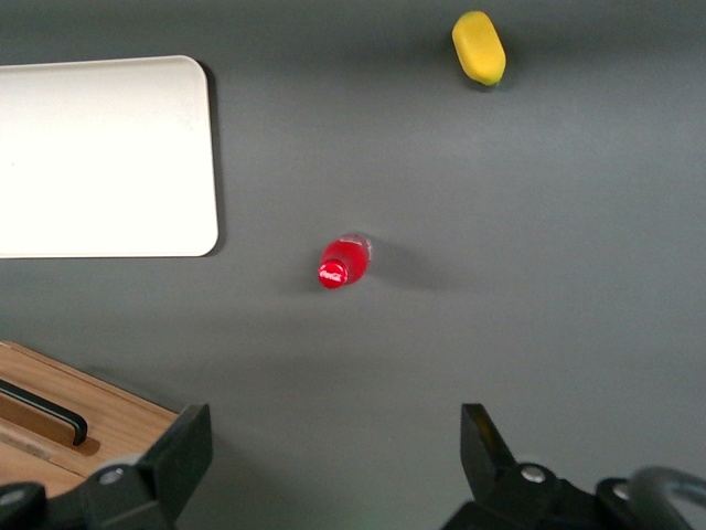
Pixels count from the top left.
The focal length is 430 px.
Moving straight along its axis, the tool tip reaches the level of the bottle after 0.283 m.
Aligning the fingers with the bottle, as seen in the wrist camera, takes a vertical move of 0.026 m up.
